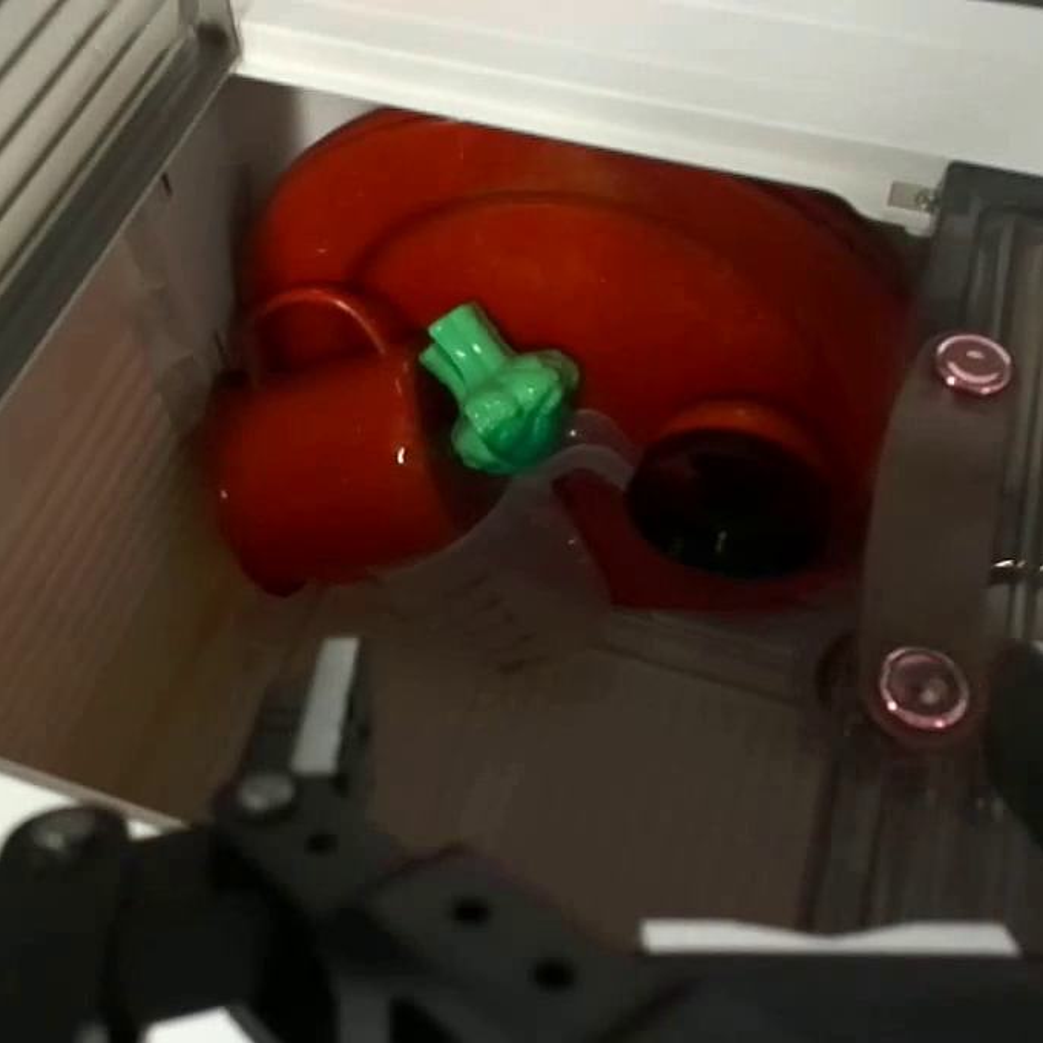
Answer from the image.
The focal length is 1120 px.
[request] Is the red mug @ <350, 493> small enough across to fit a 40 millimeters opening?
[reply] nope
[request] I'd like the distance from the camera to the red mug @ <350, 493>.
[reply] approximately 401 millimeters
